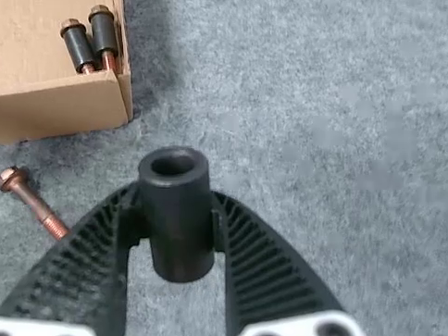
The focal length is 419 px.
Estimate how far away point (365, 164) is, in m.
0.298
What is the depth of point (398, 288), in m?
0.266
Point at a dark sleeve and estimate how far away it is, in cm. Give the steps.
Pixel: (175, 238)
Edge pixels: (170, 146), (186, 282)
Span in pixels = √((186 - 170)² + (282 - 146)²) = 137 px
Physical span ≈ 4.3 cm
Distance = focal length · physical span / span in pixels = 419 · 4.3 / 137 = 13.2 cm
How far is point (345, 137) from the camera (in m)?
0.307
